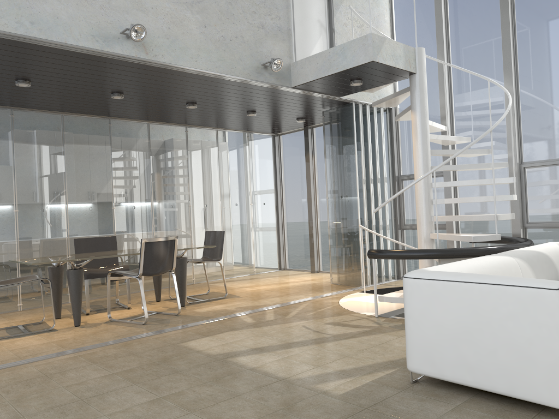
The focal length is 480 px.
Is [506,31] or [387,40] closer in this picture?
[387,40]

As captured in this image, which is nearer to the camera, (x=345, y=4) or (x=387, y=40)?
(x=387, y=40)

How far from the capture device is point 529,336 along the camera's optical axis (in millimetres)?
2480

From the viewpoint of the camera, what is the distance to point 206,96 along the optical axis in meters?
6.31

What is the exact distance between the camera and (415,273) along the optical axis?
118 inches

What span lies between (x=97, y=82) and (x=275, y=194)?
474cm

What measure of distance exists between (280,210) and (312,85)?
12.8ft

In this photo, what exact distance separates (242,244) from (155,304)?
9.11 ft

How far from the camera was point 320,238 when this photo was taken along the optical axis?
8.91 meters

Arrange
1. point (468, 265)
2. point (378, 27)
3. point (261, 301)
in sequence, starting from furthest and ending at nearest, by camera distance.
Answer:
point (378, 27), point (261, 301), point (468, 265)

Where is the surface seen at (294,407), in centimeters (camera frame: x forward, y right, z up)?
(278, 9, -114)

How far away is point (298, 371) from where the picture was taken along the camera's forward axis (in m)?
3.41

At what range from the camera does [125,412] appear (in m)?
2.83

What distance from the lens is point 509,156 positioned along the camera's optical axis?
6.24 metres

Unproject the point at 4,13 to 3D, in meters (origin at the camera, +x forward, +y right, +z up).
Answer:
(3.92, -2.23, 1.59)

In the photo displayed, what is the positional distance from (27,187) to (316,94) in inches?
160

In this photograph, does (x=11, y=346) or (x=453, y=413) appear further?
(x=11, y=346)

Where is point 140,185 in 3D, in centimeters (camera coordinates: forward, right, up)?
(763, -219, 37)

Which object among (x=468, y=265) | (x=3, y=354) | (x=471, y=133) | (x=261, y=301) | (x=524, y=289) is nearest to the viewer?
(x=524, y=289)

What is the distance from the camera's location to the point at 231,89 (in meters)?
6.04

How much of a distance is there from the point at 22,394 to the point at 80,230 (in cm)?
404

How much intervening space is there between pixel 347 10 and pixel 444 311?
5317 mm

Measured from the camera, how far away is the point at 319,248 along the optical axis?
8925 mm
